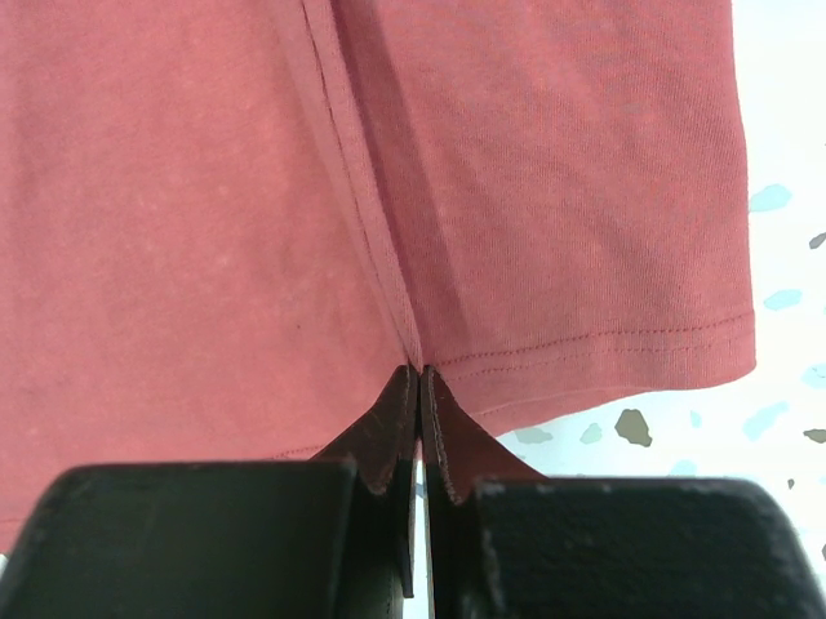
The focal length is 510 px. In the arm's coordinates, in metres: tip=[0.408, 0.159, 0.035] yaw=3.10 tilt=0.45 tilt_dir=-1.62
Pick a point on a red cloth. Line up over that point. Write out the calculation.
Red cloth: at (274, 200)
Spot straight below the gripper: (418, 361)
Offset right in the picture ≈ -0.043 m
Offset up in the picture ≈ 0.047 m
Picture right, in the arm's axes = (cos(yaw), sin(yaw)) = (cos(3.10), sin(3.10)) = (-0.999, 0.042)
Picture up, in the arm's axes = (-sin(yaw), cos(yaw)) = (-0.042, -0.999)
Move = offset right × picture right + offset up × picture up = -0.043 × (-0.999, 0.042) + 0.047 × (-0.042, -0.999) = (0.041, -0.049) m
Goal = tip + move = (0.408, 0.159) + (0.041, -0.049) = (0.449, 0.110) m
Distance to move = √(0.041² + (-0.049)²) = 0.064 m
Lined up before the move (within 0.02 m)? 0.064 ≥ 0.02, so no
